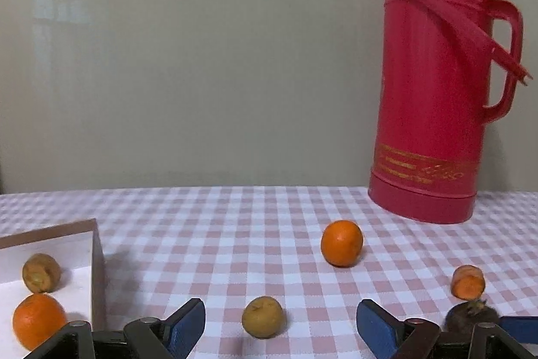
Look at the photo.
For a 1.3 centimeters opening, is the small yellow-brown fruit near column 263, row 316 narrow enough?
Answer:
No
how wide would u say the orange near column 341, row 248 is
Use cm. Just the number.
Answer:
3.6
Kindly provide the distance between the tall red thermos near column 436, row 100 and the orange near column 341, row 248. Use cm. Just the number.
Answer:
20.0
